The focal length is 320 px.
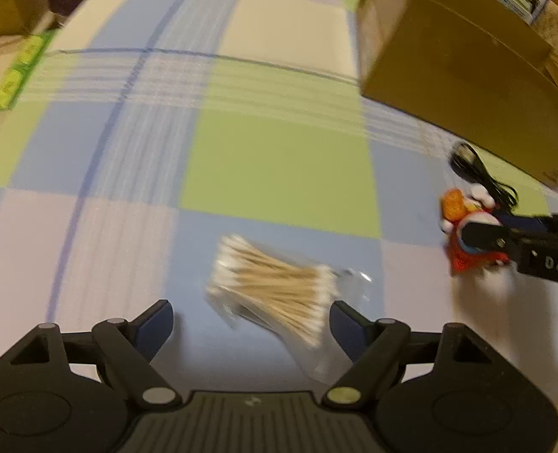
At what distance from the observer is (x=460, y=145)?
27.1cm

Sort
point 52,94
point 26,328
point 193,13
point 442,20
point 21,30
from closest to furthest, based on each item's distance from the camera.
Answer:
point 26,328, point 442,20, point 52,94, point 193,13, point 21,30

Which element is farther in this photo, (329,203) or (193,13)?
(193,13)

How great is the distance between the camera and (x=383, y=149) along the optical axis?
0.27m

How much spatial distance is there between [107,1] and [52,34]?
38.3cm

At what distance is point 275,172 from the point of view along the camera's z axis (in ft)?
0.77

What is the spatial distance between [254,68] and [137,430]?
0.30 metres

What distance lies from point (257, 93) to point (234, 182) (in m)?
0.10

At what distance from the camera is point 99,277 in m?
0.17

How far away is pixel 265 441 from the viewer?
0.157ft

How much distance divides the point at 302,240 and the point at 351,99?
162 mm

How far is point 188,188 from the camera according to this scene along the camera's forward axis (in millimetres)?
213

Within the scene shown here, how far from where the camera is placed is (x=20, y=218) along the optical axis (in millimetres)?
174

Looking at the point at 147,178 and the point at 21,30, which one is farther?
the point at 21,30

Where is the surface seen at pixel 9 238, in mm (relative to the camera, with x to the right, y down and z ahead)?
(-192, 8, 166)

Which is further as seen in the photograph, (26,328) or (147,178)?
(147,178)

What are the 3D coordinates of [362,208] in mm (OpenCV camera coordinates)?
(64, -14, 238)

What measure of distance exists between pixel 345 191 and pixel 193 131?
127mm

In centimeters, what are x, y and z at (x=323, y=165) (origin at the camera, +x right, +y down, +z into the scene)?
(3.6, -4.8, 24.6)

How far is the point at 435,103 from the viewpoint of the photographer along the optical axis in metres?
0.28

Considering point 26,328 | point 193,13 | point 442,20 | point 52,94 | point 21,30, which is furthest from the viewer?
point 21,30

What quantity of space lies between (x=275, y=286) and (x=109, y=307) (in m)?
0.10

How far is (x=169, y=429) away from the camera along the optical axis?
0.157 ft
